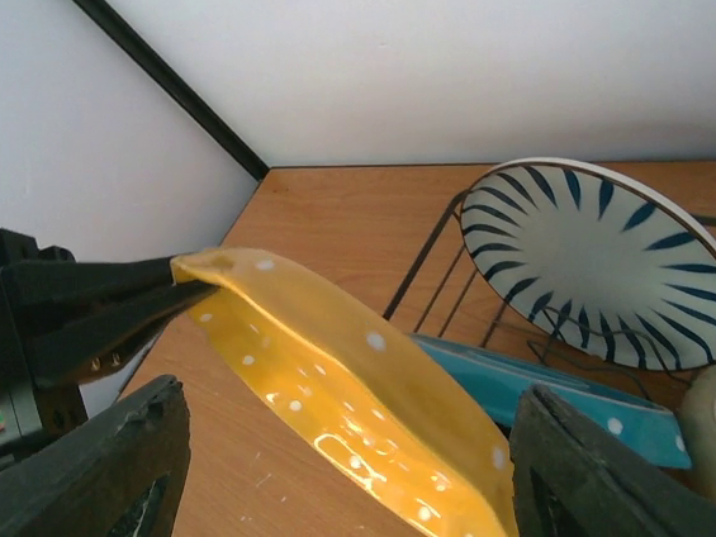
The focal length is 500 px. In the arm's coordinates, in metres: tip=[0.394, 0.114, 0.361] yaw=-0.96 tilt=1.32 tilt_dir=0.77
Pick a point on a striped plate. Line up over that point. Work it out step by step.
Striped plate: at (569, 238)
Going straight down, the gripper lands at: (474, 493)
Error right in the image ≈ 0.047 m
Error up in the image ≈ 0.207 m
Image right, in the arm's axes = (cos(yaw), sin(yaw)) = (cos(-0.96), sin(-0.96)) = (0.574, -0.819)
Image up, in the arm's axes = (-sin(yaw), cos(yaw)) = (0.819, 0.574)
Move = error right × image right + error up × image up = 0.047 × (0.574, -0.819) + 0.207 × (0.819, 0.574) = (0.197, 0.080) m
Goal = tip + move = (0.394, 0.114) + (0.197, 0.080) = (0.591, 0.194) m
Distance to move = √(0.197² + 0.080²) = 0.213 m
Lined up already (within 0.02 m)? 0.213 ≥ 0.02, so no
